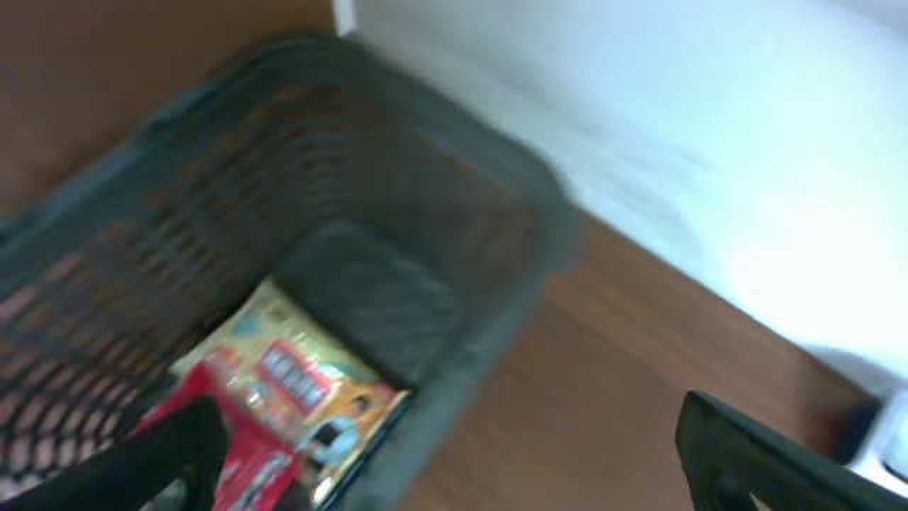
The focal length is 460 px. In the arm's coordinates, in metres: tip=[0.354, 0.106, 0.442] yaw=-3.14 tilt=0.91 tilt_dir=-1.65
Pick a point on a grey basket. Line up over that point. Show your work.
Grey basket: pixel (427, 115)
Going straight down, the gripper lands at: (416, 456)
Gap right in the picture ≈ -0.003 m
Gap up in the picture ≈ 0.253 m
Picture right, in the arm's axes = (cos(yaw), sin(yaw)) = (cos(-3.14), sin(-3.14)) = (-1.000, -0.002)
Picture up, in the arm's axes = (-sin(yaw), cos(yaw)) = (0.002, -1.000)
Move = gap right × picture right + gap up × picture up = -0.003 × (-1.000, -0.002) + 0.253 × (0.002, -1.000) = (0.004, -0.253) m
Goal = tip + move = (0.354, 0.106) + (0.004, -0.253) = (0.358, -0.147) m
Length of the move = √(0.004² + (-0.253)²) = 0.253 m
Lined up before moving (within 0.02 m)? 0.253 ≥ 0.02, so no
